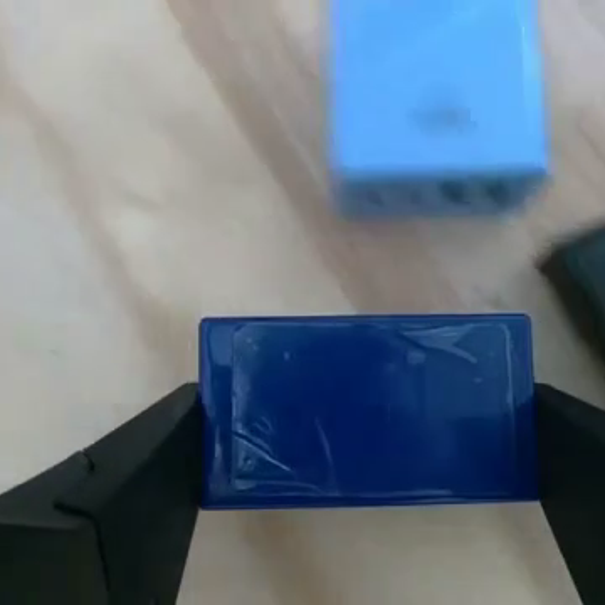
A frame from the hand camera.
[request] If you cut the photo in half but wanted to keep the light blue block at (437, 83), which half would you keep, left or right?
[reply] right
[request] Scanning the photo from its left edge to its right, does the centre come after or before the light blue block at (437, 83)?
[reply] before
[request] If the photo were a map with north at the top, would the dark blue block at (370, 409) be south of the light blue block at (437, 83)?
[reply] yes
